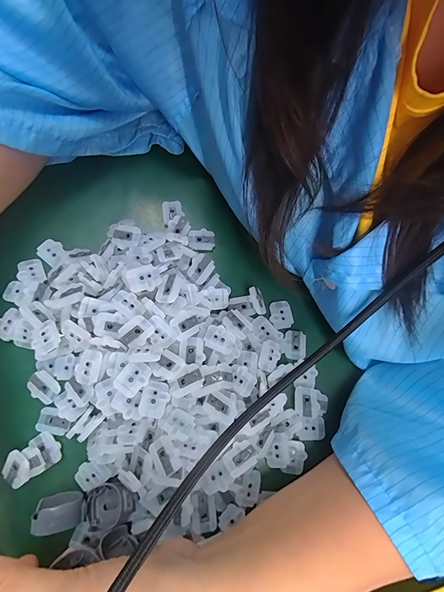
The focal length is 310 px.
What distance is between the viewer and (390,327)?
0.196 m

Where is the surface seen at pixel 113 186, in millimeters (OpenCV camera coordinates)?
(-93, -94, 270)

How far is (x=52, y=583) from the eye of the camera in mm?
133

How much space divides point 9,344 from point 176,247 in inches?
5.29

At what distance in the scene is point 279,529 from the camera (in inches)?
6.33

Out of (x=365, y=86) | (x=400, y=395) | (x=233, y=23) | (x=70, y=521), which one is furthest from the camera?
(x=400, y=395)

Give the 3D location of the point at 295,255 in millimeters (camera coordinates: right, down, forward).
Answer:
(51, -28, 220)

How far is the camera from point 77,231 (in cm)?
25.7

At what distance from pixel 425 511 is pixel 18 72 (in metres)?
0.337

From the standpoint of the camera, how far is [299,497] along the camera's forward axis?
0.594 ft

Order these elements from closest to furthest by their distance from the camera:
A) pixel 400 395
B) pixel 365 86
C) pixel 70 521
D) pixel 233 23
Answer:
1. pixel 233 23
2. pixel 365 86
3. pixel 70 521
4. pixel 400 395

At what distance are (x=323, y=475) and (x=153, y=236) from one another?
0.196 metres

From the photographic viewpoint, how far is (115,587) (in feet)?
0.389

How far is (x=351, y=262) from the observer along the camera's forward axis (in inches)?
7.03

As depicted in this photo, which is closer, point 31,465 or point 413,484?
point 413,484

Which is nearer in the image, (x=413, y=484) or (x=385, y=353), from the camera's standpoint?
(x=413, y=484)

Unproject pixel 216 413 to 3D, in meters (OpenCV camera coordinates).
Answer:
(-0.003, 0.073, 0.196)

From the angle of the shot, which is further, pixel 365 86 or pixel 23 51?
pixel 23 51

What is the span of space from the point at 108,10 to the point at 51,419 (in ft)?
0.822

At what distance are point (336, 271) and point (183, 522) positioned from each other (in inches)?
6.92

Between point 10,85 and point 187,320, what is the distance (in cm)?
17.6

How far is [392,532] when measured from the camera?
158 mm

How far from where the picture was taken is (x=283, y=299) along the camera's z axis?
25.1cm
